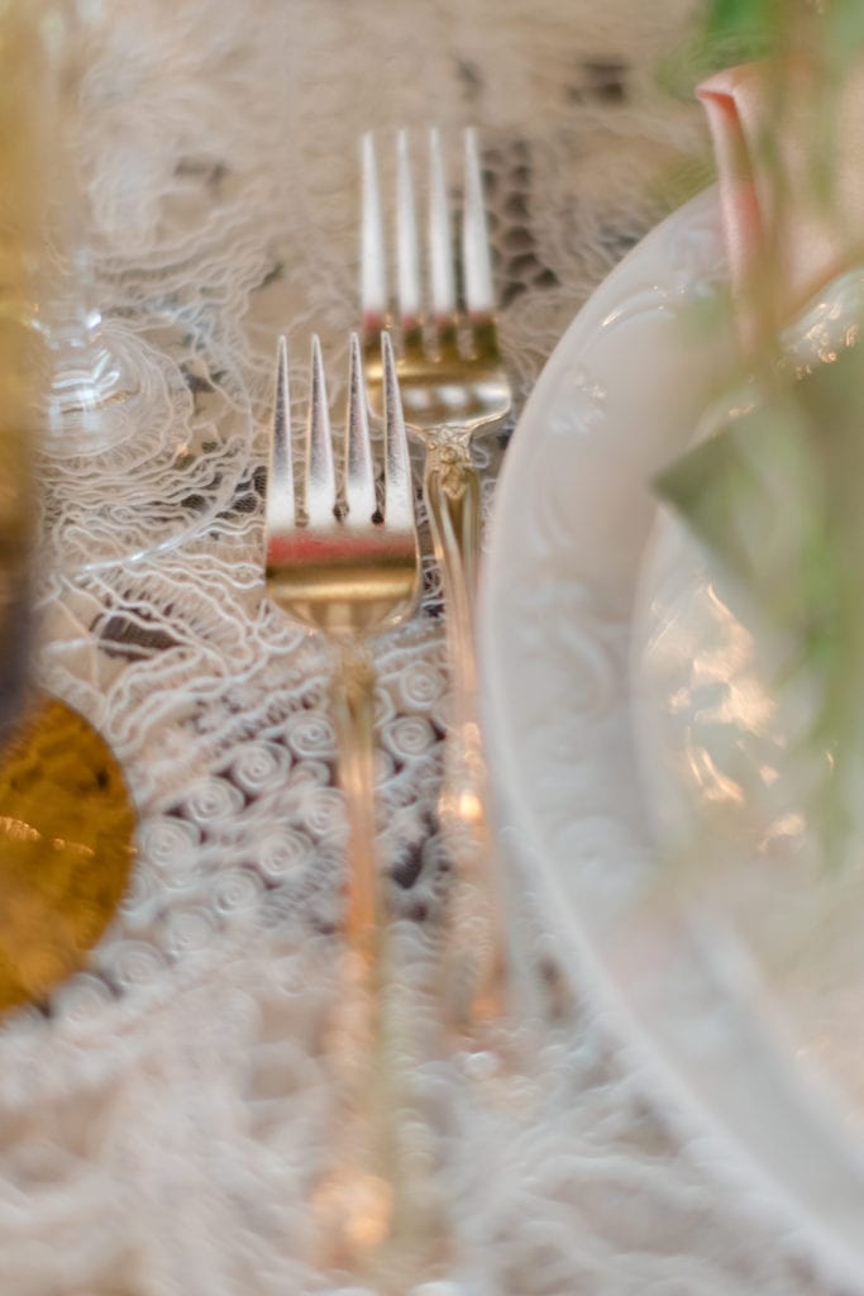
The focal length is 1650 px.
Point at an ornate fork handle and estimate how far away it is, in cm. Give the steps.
Pixel: (466, 733)
Edge pixels: (444, 427), (481, 1018)
Span in the image = √((481 - 444)² + (1018 - 427)²) = 592 px
Physical span ≈ 9.1 cm
Distance from the camera = focal length · physical span / span in the image = 1650 · 9.1 / 592 = 25.4 cm
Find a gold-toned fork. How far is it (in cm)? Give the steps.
Pixel: (349, 606)
Edge pixels: (318, 347), (388, 1294)
Span in the image = √((388 - 318)² + (1294 - 347)²) = 950 px
Physical span ≈ 14.3 cm
Distance from the camera = focal length · physical span / span in the image = 1650 · 14.3 / 950 = 24.8 cm
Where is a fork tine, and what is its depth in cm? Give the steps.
Pixel: (371, 246)
Edge pixels: (368, 130), (376, 336)
Span in the image = √((376 - 368)² + (336 - 130)²) = 206 px
Physical span ≈ 3.7 cm
Distance from the camera = focal length · physical span / span in the image = 1650 · 3.7 / 206 = 29.6 cm
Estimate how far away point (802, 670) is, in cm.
21.7
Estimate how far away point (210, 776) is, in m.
0.25
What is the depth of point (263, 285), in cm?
30.7
